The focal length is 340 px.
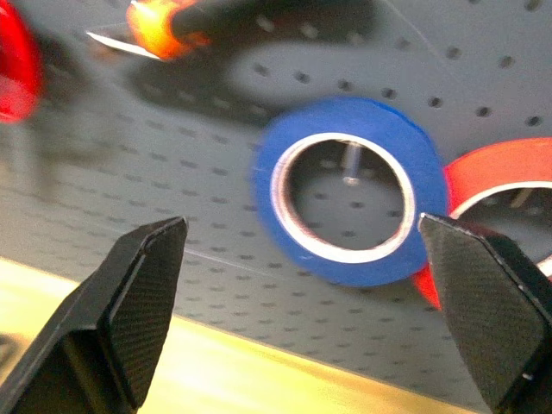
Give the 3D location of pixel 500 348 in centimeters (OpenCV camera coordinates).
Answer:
(4.7, 2.9, 6.9)

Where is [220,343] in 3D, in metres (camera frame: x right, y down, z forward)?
(-0.048, 0.130, 0.322)

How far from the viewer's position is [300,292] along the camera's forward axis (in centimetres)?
30.4

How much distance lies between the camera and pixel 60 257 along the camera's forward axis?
0.39 meters

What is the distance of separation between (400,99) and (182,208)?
0.18 m

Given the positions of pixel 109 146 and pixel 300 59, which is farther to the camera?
pixel 109 146

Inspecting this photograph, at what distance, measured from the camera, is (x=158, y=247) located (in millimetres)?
79

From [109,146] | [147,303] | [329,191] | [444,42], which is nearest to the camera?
[147,303]

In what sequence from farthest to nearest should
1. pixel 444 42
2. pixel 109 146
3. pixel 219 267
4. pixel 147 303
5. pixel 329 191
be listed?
1. pixel 219 267
2. pixel 109 146
3. pixel 329 191
4. pixel 444 42
5. pixel 147 303

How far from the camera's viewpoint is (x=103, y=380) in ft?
0.20

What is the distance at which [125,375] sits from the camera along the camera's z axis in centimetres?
6.4

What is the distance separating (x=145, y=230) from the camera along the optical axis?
0.268 feet

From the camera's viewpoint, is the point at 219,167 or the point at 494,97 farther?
the point at 219,167

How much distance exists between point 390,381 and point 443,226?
0.30 meters

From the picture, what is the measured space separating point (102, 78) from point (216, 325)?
0.26 metres

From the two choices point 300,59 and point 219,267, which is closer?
point 300,59

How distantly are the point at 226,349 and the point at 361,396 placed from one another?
12.8 centimetres

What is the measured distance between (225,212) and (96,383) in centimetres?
21.0

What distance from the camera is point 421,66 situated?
172mm

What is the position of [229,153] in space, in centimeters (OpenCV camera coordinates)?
(-2.8, -3.7, 23.4)

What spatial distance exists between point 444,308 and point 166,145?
213mm

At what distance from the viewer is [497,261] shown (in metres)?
0.07

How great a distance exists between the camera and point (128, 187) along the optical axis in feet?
0.94
